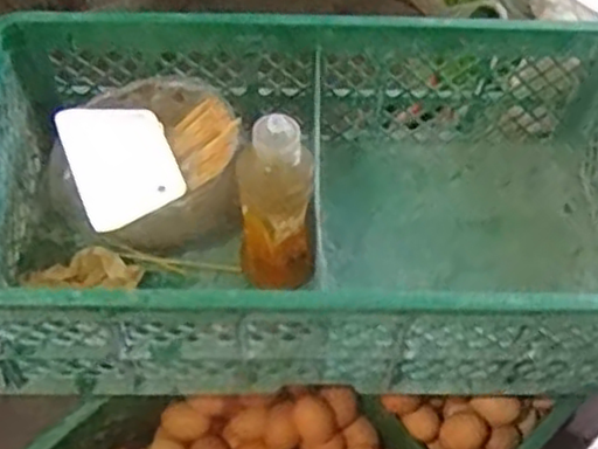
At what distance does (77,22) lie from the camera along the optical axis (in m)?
0.822

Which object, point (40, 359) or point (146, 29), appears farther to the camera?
point (146, 29)

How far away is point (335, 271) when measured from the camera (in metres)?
0.872

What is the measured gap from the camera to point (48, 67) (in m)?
0.866

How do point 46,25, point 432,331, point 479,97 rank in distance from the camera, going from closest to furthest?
point 432,331 → point 46,25 → point 479,97

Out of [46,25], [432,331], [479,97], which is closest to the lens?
[432,331]

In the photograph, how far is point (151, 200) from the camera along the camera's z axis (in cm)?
78.9

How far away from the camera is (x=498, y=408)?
859mm

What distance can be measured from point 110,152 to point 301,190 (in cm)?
20.6

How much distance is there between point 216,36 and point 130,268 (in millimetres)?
251

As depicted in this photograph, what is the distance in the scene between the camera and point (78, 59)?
2.837ft

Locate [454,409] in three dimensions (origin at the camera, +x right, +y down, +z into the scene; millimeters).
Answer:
(163, 193, 871)

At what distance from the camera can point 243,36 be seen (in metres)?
0.839

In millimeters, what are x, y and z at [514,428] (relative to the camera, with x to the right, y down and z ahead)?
(228, 214, 879)

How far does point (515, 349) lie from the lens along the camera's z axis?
0.744m

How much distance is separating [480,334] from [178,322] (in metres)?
0.261

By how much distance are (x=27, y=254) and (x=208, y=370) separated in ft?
0.823

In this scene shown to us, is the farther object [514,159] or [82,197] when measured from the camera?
[514,159]

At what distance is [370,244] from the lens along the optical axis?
89.0 centimetres

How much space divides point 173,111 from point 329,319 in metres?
0.305

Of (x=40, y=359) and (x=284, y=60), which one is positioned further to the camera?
(x=284, y=60)

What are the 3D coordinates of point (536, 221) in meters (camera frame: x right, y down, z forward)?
(0.262, -0.003, 0.911)

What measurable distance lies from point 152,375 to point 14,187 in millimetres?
247
